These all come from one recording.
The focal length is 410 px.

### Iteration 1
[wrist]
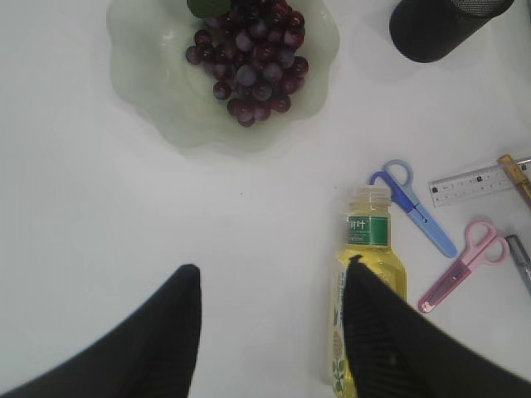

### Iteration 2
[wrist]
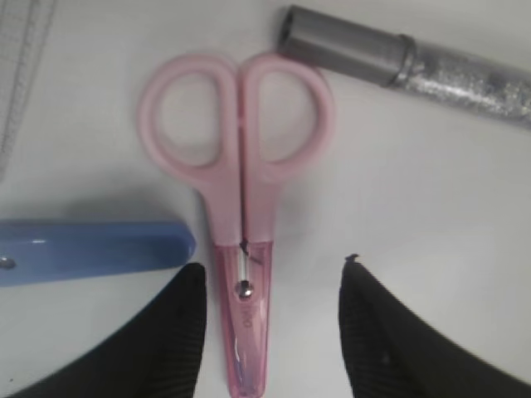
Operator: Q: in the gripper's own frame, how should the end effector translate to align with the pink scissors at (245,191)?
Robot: Adjust 0.9 cm left and 2.7 cm up.
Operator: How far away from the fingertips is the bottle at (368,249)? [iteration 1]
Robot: 28.8 cm from the fingertips.
